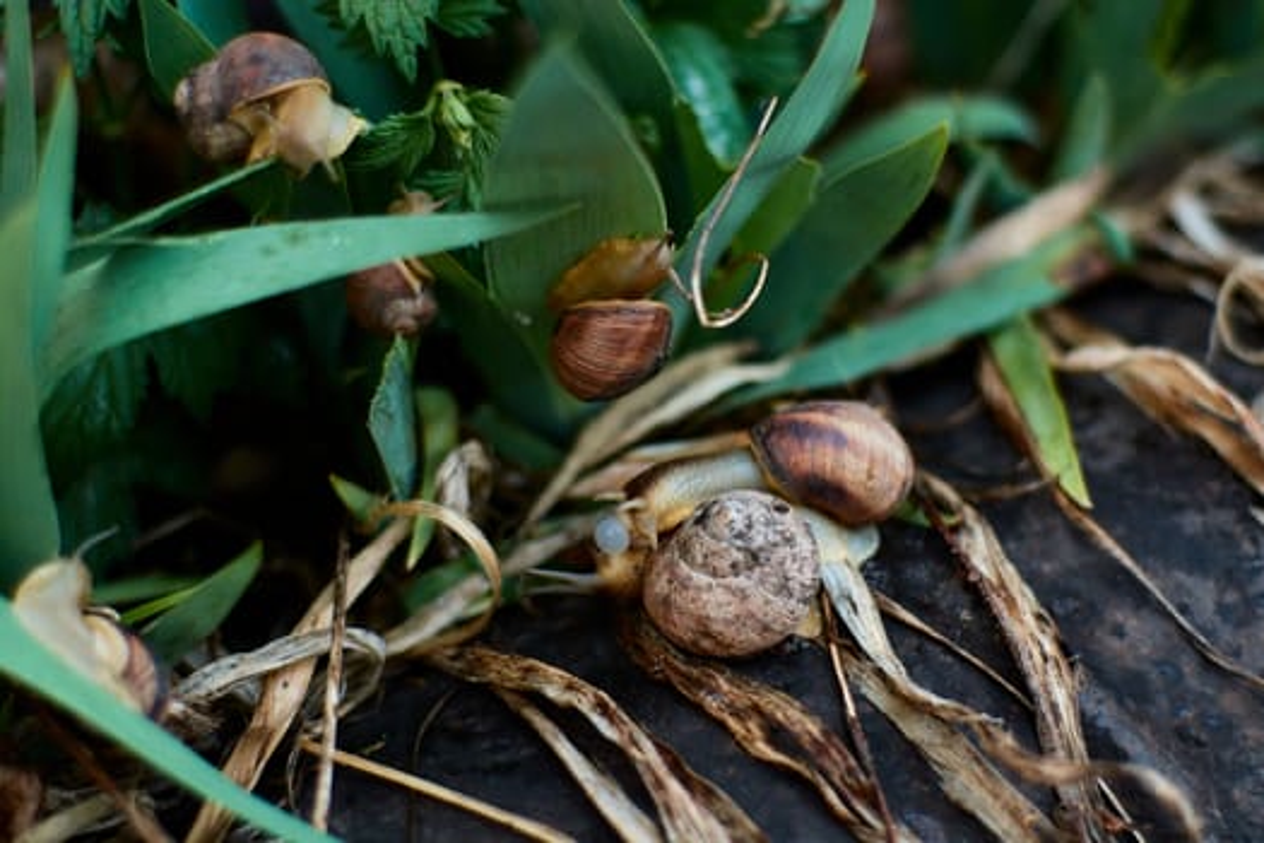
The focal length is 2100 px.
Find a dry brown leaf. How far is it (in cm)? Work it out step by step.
Position in the image: (651, 413)
Edge pixels: (523, 521), (745, 350)
Size in pixels = √((745 - 523)² + (521 - 350)²) = 280 px
Actual size ≈ 6.3 cm
Distance = focal length · actual size / size in pixels = 2100 · 6.3 / 280 = 47.2 cm
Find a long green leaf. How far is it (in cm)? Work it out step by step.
Position in the image: (241, 273)
Edge pixels: (58, 316), (554, 205)
Size in pixels = √((554 - 58)² + (316 - 205)²) = 508 px
Actual size ≈ 9.6 cm
Distance = focal length · actual size / size in pixels = 2100 · 9.6 / 508 = 39.7 cm
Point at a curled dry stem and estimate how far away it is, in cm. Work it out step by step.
Position in the image: (706, 244)
Edge pixels: (706, 326), (774, 97)
Size in pixels = √((774 - 706)² + (326 - 97)²) = 239 px
Actual size ≈ 4.7 cm
Distance = focal length · actual size / size in pixels = 2100 · 4.7 / 239 = 41.3 cm
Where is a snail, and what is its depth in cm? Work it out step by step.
Position in the image: (769, 461)
Edge pixels: (593, 535), (901, 437)
Size in pixels = √((901 - 593)² + (535 - 437)²) = 323 px
Actual size ≈ 6.8 cm
Distance = focal length · actual size / size in pixels = 2100 · 6.8 / 323 = 44.2 cm
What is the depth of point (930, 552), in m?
0.456
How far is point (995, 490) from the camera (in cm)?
47.4
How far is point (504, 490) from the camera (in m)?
0.482
